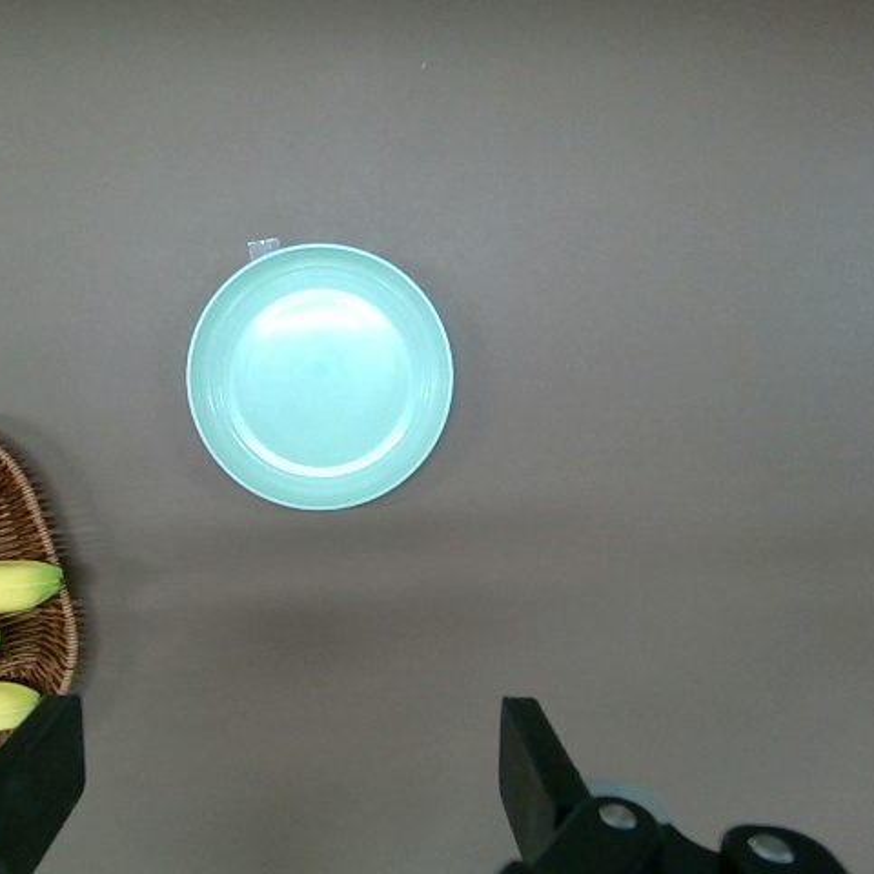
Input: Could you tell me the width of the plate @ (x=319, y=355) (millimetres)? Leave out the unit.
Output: 198
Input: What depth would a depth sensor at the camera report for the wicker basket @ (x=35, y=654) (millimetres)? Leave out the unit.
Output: 564
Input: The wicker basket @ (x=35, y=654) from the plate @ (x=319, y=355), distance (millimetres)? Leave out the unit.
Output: 330
